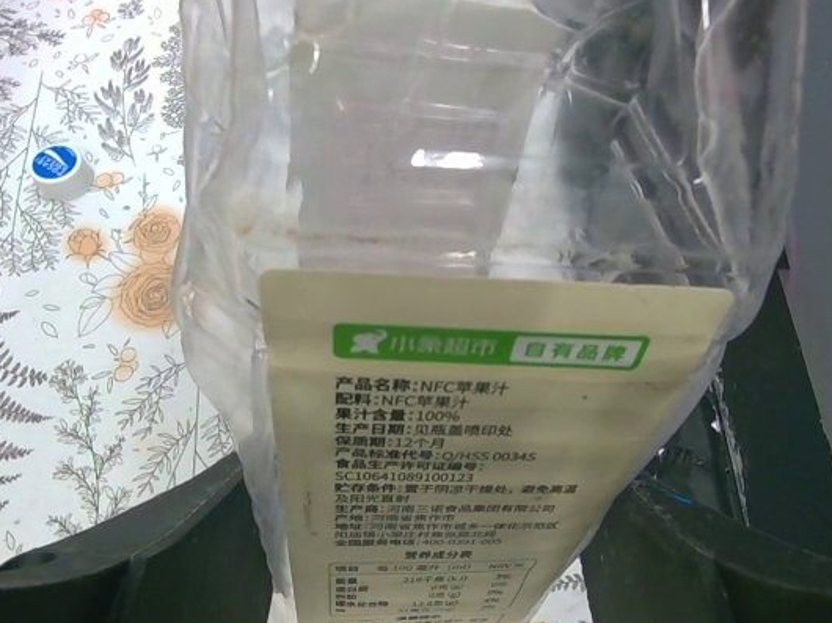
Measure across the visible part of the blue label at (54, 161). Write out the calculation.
Real size ≈ 2.4 cm
Endpoints: (33, 161), (77, 161)
Apparent size = 77 − 33 = 44 px
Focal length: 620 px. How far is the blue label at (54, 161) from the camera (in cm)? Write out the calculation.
Distance = focal length × real size ÷ apparent size = 620 × 2.4 ÷ 44 = 33.8 cm
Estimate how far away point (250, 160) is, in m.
0.070
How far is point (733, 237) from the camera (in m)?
0.075
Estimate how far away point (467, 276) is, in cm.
6.8
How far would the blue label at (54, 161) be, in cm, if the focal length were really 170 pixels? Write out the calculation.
Distance = focal length × real size ÷ apparent size = 170 × 2.4 ÷ 44 = 9.3 cm
